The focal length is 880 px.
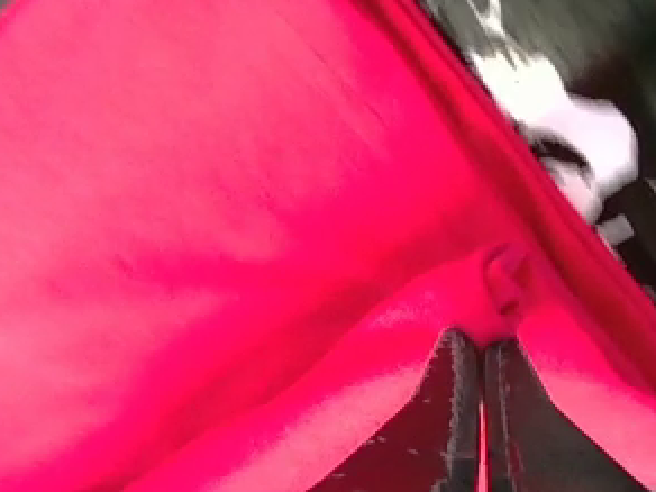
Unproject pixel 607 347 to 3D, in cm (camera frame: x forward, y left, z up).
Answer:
(18.3, -6.0, -2.2)

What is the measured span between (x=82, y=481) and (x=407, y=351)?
16.0 centimetres

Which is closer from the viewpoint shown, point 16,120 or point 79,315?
point 16,120

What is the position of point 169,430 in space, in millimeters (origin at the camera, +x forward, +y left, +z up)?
(279, 46, -56)

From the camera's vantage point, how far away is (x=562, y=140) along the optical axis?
0.589 ft

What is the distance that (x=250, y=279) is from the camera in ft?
0.771

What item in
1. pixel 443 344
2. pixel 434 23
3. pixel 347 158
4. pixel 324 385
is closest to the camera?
pixel 443 344

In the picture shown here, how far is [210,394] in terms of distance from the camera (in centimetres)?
26.4

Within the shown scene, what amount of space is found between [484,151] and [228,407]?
119 mm

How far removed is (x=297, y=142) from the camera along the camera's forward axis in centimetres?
20.7

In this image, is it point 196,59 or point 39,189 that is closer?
point 196,59

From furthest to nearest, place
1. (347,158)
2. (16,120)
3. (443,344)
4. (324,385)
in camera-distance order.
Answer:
(16,120), (324,385), (347,158), (443,344)

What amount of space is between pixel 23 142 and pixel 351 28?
0.105 m

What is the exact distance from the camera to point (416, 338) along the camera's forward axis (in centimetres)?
19.2

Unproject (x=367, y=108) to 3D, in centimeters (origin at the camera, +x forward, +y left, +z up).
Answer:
(19.3, -0.9, 3.0)

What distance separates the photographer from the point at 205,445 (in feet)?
0.877

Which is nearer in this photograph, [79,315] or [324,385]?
[324,385]

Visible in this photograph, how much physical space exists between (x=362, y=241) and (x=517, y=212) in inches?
1.62

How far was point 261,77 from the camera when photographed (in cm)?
20.2

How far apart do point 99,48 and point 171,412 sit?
0.364ft

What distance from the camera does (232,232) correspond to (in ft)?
0.754

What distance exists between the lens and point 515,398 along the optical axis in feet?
0.349
